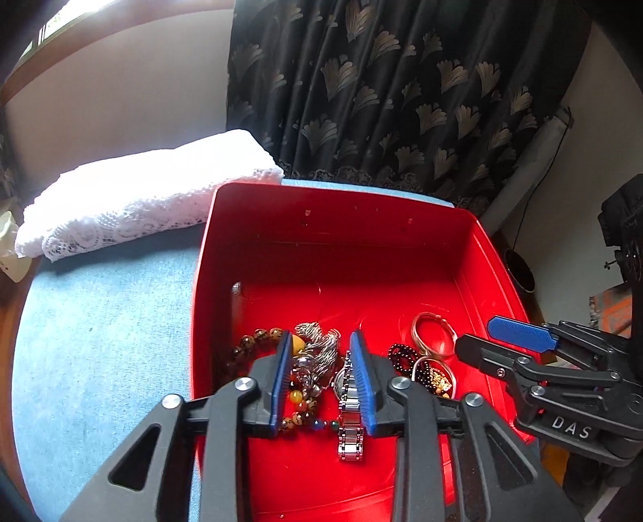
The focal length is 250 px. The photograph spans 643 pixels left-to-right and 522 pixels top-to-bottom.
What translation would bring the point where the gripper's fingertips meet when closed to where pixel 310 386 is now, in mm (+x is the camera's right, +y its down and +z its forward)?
(-7, 38, 16)

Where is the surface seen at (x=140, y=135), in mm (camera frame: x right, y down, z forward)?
(-589, -449, 545)

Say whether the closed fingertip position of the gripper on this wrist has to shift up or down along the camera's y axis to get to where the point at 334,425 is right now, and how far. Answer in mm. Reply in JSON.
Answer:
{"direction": "down", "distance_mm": 67}

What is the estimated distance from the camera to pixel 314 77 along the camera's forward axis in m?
0.49

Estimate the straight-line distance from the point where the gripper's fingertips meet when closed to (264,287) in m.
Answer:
0.08

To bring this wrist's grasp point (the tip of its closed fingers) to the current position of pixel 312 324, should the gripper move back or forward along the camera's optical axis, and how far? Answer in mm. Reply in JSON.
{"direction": "forward", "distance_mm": 52}

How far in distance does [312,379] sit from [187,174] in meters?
0.21

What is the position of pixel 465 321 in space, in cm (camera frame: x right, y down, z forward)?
(15.2, 5.1, 22.5)

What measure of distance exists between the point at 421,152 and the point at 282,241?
0.87 m

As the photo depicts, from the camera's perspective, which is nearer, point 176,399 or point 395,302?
point 176,399

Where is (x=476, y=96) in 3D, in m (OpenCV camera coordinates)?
(0.526, -0.597, 0.546)

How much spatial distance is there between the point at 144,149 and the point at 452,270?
91.0 centimetres

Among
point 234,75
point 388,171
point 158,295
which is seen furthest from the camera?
point 388,171

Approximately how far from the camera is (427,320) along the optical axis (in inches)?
8.50

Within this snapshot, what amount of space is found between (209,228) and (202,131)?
67.2 cm

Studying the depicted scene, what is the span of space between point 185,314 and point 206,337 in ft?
0.18

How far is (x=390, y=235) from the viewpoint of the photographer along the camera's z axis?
239 mm

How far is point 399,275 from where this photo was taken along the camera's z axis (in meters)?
0.24

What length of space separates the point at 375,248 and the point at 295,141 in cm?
57.9

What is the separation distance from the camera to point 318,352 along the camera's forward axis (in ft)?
0.54

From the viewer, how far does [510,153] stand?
2.413 feet

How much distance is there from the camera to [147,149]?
1.934ft

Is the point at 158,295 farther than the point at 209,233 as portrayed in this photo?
Yes

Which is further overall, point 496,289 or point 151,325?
point 496,289

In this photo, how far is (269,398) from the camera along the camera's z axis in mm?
73

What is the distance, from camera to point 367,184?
34.71 inches

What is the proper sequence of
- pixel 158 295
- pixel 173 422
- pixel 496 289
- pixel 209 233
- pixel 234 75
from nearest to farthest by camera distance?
pixel 173 422 → pixel 209 233 → pixel 158 295 → pixel 496 289 → pixel 234 75
